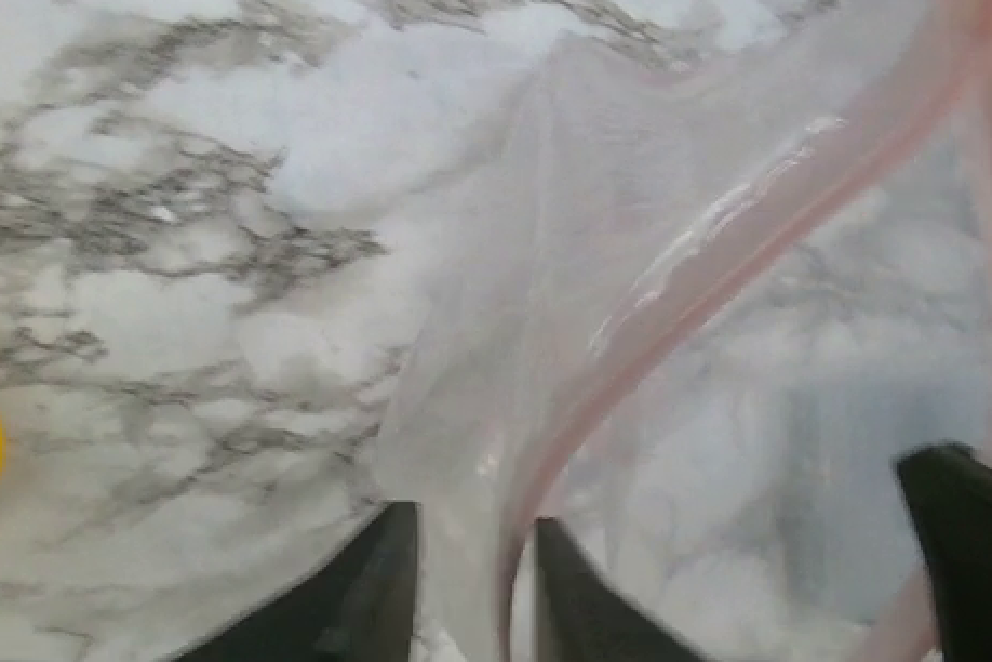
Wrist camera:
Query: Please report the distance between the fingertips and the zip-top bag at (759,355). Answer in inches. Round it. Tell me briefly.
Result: Something like 15 in.
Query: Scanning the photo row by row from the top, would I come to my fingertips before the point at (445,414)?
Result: No.
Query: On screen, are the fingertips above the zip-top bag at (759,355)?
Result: No.
